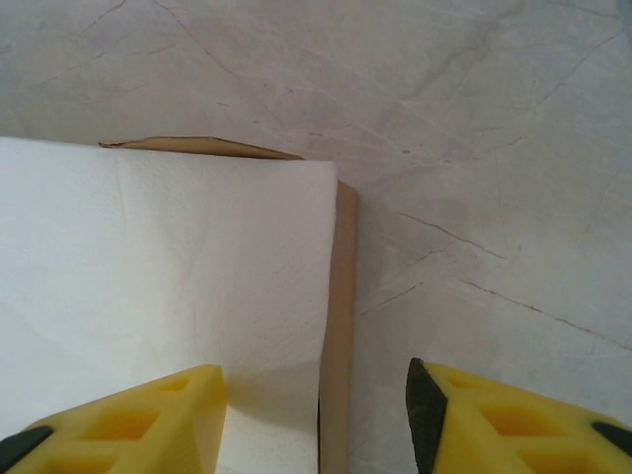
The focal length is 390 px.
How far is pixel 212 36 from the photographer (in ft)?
0.501

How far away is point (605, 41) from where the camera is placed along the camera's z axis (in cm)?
11.8

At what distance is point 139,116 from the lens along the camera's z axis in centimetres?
16.2

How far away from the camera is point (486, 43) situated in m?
0.127

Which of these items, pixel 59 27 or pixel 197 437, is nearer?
pixel 197 437

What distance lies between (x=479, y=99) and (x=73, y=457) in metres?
0.140

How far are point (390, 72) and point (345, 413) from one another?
0.398 feet

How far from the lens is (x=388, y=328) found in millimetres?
137

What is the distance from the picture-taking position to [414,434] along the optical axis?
0.088 m

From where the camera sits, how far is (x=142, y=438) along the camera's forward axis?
0.061 meters

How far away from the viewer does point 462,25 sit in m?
0.129

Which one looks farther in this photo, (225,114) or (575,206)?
(225,114)

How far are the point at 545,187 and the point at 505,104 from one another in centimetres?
3.0

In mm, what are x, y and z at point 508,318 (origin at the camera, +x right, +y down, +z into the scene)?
(64, 26, 126)

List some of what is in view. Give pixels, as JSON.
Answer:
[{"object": "napkins", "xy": [148, 276]}]

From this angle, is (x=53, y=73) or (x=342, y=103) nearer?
(x=342, y=103)

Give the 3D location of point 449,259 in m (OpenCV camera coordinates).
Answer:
(0.047, 0.007, 0.131)
